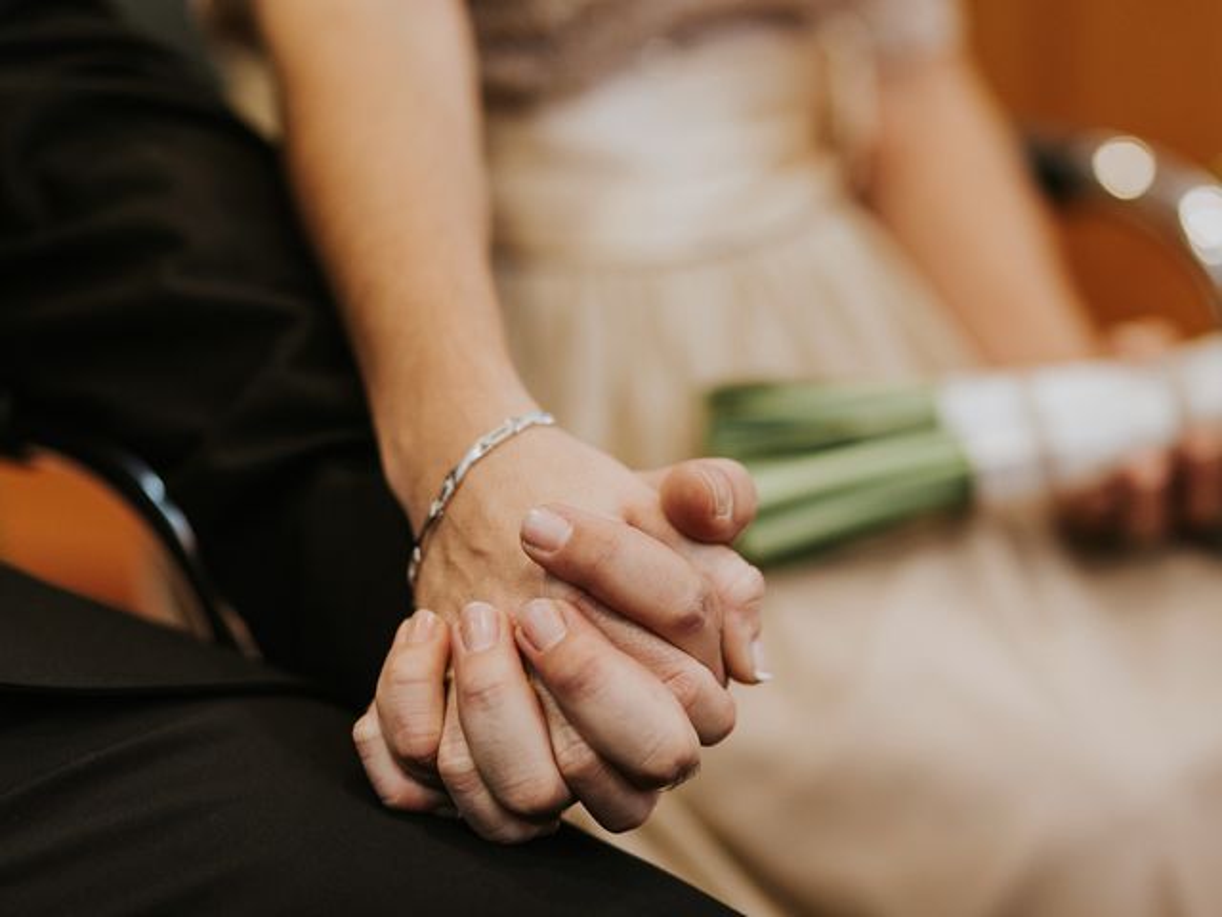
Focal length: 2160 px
Of the silver chain bracelet at (461, 474) and the spot at pixel (648, 352), the lower depth value goes to the silver chain bracelet at (461, 474).
The estimated depth of the spot at pixel (111, 251) from the camera is 71.0 centimeters.
The camera sees the spot at pixel (371, 447) at a depth of 69.3 centimeters.
From the lens, the spot at pixel (338, 138) is about 73.2 centimeters away.
The 3D distance between the spot at pixel (338, 138) and the silver chain bracelet at (461, 474) comes to 15.7 centimeters.
